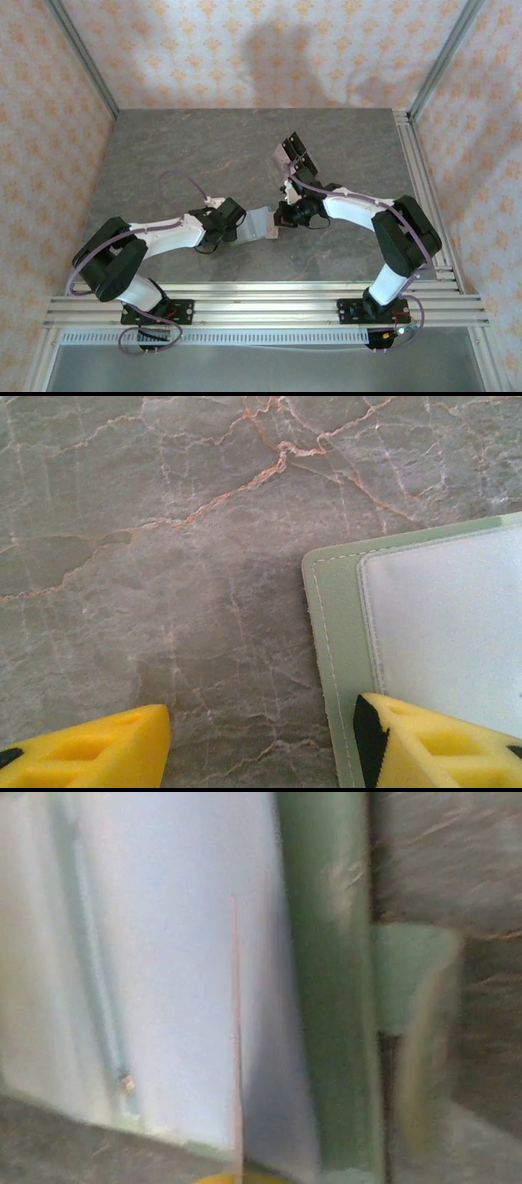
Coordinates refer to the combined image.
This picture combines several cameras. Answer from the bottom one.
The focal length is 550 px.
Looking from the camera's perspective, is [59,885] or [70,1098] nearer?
[59,885]

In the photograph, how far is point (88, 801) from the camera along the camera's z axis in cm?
13.3

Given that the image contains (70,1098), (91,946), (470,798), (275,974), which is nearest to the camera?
(470,798)

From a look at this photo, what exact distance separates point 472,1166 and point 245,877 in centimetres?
7.3

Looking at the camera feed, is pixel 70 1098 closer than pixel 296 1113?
No

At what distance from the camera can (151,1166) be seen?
0.169 meters

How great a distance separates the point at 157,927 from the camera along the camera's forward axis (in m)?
0.128

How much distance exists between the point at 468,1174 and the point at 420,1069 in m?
0.023

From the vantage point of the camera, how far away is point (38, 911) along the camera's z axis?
15.9 cm

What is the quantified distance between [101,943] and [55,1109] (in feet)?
0.250

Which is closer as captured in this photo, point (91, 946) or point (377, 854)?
point (377, 854)

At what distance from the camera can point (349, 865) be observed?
10.4 centimetres

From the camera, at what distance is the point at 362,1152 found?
0.118 meters

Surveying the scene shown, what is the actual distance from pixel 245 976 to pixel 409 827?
44mm

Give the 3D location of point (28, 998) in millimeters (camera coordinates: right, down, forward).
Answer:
(-75, 3, 174)

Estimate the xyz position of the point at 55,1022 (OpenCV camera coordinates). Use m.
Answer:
(-0.064, 0.011, 0.168)

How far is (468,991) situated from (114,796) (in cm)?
8.8

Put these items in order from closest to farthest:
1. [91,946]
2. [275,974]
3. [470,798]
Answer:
[470,798], [275,974], [91,946]

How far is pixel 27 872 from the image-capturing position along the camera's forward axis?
0.157 m

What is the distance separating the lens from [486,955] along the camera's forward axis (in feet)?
0.317

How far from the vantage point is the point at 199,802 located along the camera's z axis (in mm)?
112

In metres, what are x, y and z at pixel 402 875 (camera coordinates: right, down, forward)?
(0.026, -0.021, 0.101)
